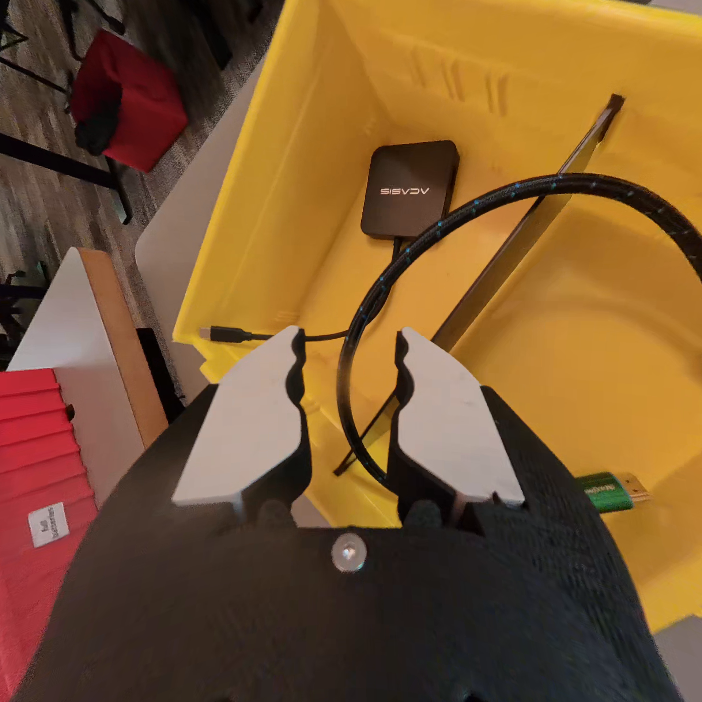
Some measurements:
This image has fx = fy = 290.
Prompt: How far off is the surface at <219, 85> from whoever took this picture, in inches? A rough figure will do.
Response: 50 in or so.

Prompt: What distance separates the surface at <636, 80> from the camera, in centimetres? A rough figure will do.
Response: 9 cm from the camera.

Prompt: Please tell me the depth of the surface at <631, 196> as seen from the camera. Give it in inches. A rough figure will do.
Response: It's 4 in away.

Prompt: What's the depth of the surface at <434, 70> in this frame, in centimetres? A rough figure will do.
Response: It's 14 cm away.

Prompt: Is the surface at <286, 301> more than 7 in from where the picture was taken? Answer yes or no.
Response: yes

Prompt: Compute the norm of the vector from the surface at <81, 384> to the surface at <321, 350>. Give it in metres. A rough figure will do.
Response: My estimate is 0.36 m.

